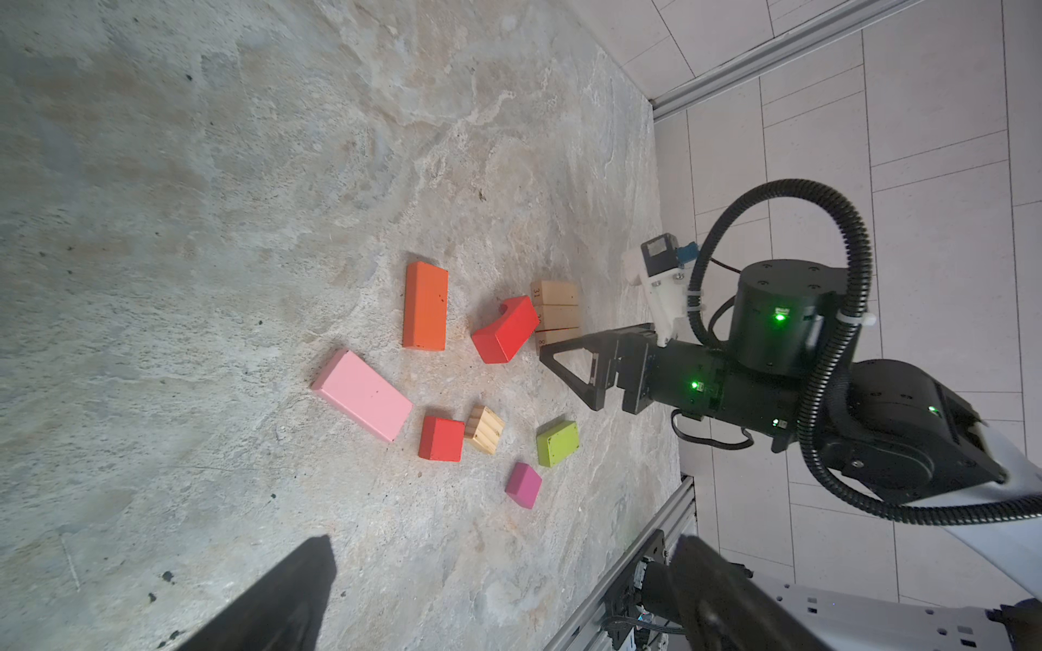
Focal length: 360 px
### Estimate how far from the lens the pink bar at (353, 387) is.
The camera is 22.8 centimeters from the pink bar at (353, 387).

### Okay, and how long is the pink bar at (353, 387)?
I'd put the pink bar at (353, 387) at 6.2 centimeters.

